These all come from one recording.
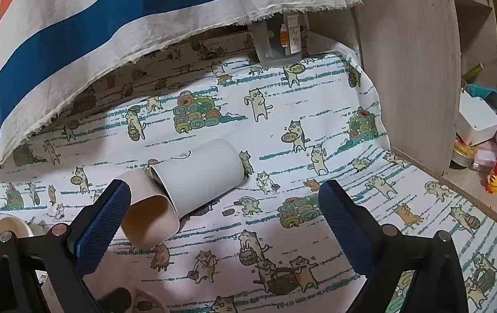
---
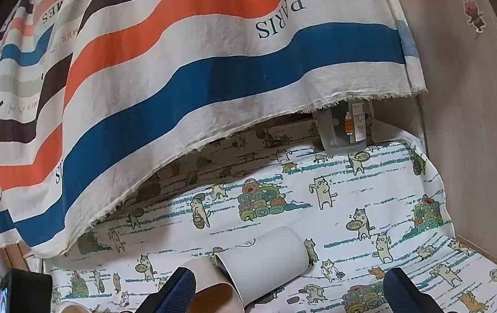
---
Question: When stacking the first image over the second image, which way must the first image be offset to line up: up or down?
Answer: Down.

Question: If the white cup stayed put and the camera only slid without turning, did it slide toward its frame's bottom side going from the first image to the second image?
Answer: No.

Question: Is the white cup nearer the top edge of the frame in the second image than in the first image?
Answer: No.

